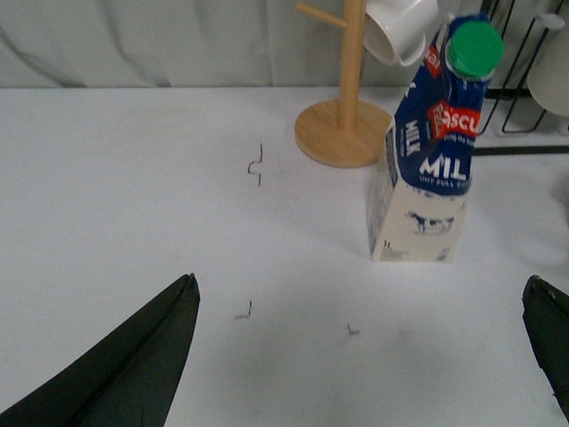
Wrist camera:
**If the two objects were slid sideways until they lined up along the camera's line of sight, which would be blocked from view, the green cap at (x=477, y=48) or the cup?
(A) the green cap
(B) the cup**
(B) the cup

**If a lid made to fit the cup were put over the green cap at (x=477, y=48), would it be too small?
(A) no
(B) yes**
(A) no

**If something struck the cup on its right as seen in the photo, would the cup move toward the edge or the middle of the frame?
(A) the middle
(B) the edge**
(A) the middle

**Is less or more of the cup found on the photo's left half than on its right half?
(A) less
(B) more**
(A) less

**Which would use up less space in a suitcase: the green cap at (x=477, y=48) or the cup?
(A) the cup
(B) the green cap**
(B) the green cap

